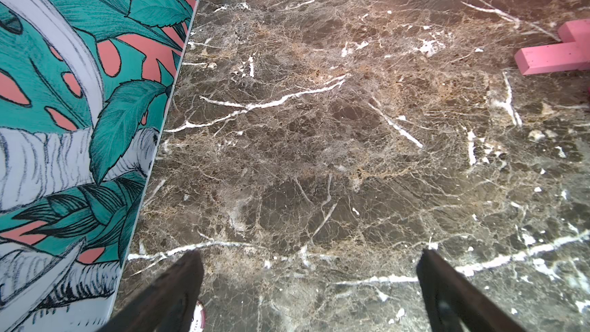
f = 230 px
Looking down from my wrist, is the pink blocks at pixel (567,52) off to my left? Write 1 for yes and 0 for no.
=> 0
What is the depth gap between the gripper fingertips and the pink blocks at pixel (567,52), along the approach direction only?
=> 8.7 inches
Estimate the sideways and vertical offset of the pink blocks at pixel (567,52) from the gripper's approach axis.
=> right: 12.2 inches and up: 1.7 inches
